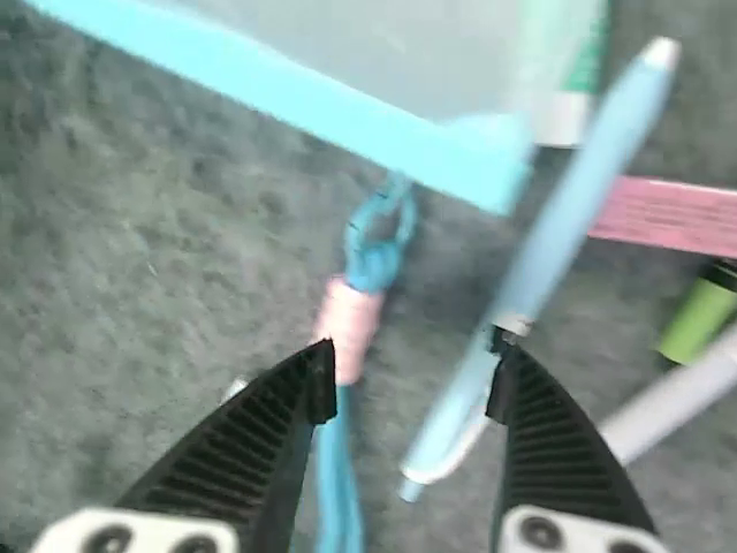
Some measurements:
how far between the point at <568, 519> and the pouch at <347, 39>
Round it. 11 centimeters
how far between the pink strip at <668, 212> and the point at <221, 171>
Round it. 12 centimeters
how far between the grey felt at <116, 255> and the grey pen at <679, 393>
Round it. 17 centimeters
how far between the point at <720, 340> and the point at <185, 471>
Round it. 15 centimeters
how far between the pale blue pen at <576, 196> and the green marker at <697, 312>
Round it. 6 centimeters
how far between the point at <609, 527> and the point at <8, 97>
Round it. 16 centimeters
